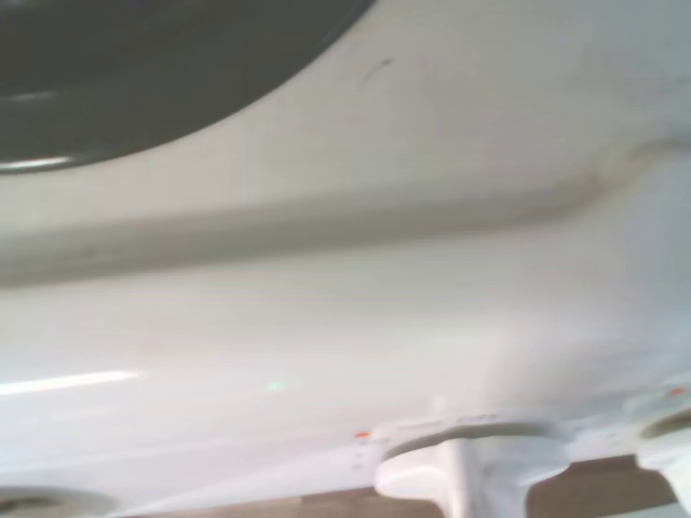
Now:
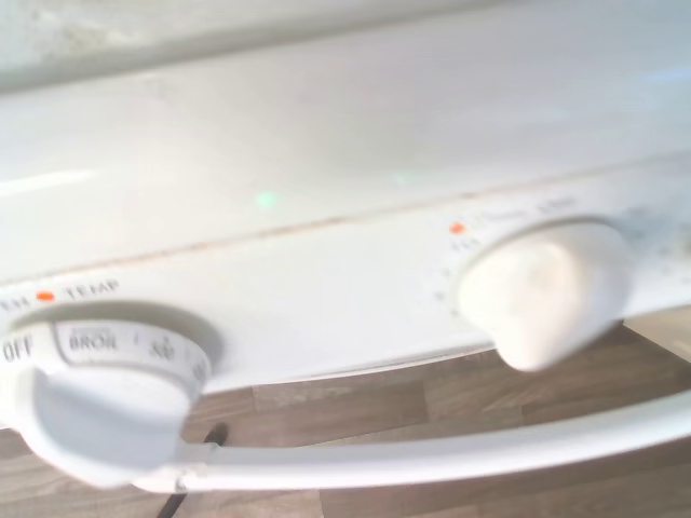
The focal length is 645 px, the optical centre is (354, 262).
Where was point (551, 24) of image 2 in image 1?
[464, 276]
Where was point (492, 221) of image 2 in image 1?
[406, 430]
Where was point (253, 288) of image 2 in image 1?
[133, 473]
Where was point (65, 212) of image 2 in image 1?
out of view
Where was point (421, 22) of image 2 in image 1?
[309, 259]
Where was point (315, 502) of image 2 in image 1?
hidden
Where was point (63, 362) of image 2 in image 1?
out of view
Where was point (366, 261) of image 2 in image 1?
[262, 455]
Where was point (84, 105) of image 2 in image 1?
out of view
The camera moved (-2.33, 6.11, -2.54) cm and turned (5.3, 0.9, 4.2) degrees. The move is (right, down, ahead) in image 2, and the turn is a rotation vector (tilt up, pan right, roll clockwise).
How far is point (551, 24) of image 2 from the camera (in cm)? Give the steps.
Same point in image 1: (464, 276)
Lens distortion: small
Corrected for the turn = (464, 276) rotated by (-5.3, -0.9, -4.2) degrees = (457, 328)
Disparity in y = 328 - 24 = 304 px
Pixels from centre = 328 - 262 = 66 px
Depth = (focal length × move down - pixels from centre × move ahead) / disparity = (645 × 6.11 - 66 × (-2.54)) / 304 = (3940.95 - (-167.64)) / 304 = 4108.59 / 304 = 13.5 cm
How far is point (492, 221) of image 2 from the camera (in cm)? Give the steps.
Same point in image 1: (406, 430)
Lens distortion: small
Corrected for the turn = (406, 430) rotated by (-5.3, -0.9, -4.2) degrees = (412, 491)
Disparity in y = 491 - 221 = 270 px
Pixels from centre = 491 - 262 = 229 px
Depth = (focal length × move down - pixels from centre × move ahead) / disparity = (645 × 6.11 - 229 × (-2.54)) / 270 = (3940.95 - (-581.66)) / 270 = 4522.61 / 270 = 16.8 cm
